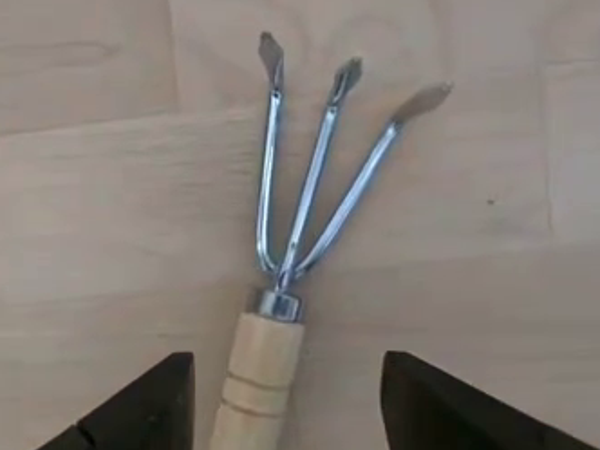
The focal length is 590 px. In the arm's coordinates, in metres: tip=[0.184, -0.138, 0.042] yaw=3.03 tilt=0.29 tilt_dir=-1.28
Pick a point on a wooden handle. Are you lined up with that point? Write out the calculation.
Wooden handle: at (270, 337)
Going straight down, the gripper lands at: (288, 327)
Error right in the picture ≈ -0.005 m
Error up in the picture ≈ -0.003 m
Picture right, in the arm's axes = (cos(yaw), sin(yaw)) = (cos(3.03), sin(3.03)) = (-0.994, 0.111)
Picture up, in the arm's axes = (-sin(yaw), cos(yaw)) = (-0.111, -0.994)
Move = error right × picture right + error up × picture up = -0.005 × (-0.994, 0.111) + (-0.003) × (-0.111, -0.994) = (0.005, 0.002) m
Target = tip + move = (0.184, -0.138) + (0.005, 0.002) = (0.189, -0.136) m
Length of the move = √(0.005² + 0.002²) = 0.005 m
Lined up (within 0.02 m)? 0.005 < 0.02, so yes
